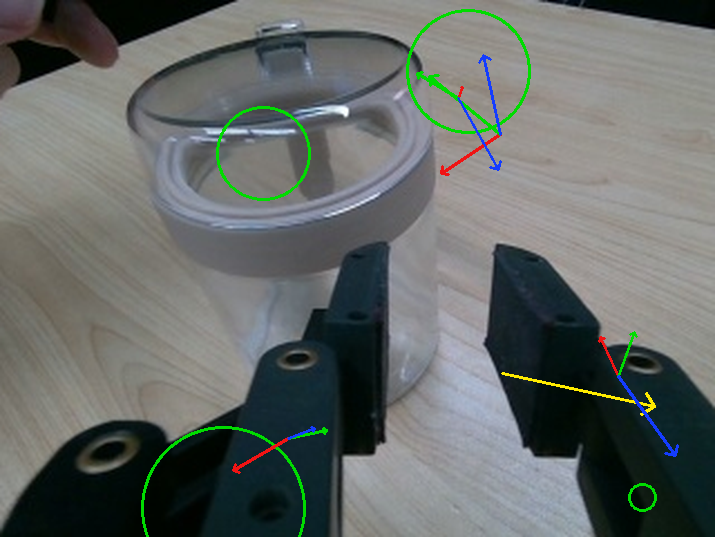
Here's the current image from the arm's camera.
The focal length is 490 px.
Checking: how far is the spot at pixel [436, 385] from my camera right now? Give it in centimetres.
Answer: 17.9
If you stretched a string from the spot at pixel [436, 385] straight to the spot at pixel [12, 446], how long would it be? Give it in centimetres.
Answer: 15.8
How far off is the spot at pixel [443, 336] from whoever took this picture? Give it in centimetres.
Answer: 19.4
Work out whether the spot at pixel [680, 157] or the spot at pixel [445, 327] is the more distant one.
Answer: spot at pixel [680, 157]
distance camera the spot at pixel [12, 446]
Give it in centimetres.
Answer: 18.9
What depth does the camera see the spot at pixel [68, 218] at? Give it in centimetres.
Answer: 29.0
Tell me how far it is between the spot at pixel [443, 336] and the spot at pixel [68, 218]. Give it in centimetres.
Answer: 22.7
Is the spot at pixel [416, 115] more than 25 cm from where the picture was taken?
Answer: no
